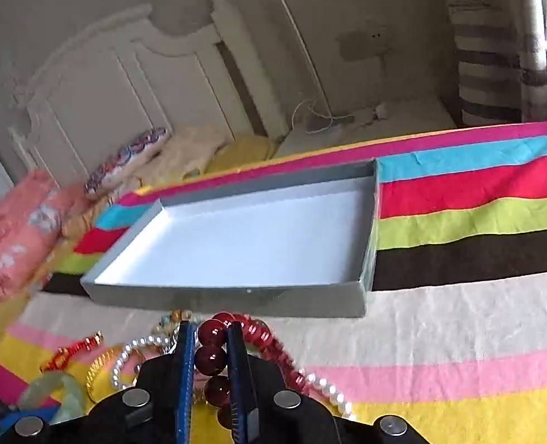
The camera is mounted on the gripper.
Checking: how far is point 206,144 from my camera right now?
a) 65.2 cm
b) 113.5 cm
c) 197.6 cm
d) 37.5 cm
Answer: b)
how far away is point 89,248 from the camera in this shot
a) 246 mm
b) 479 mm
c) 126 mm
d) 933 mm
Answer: b)
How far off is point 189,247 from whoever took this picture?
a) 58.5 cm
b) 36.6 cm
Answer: b)
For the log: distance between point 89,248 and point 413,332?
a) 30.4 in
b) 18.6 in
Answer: b)
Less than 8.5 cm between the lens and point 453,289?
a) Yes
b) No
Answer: b)
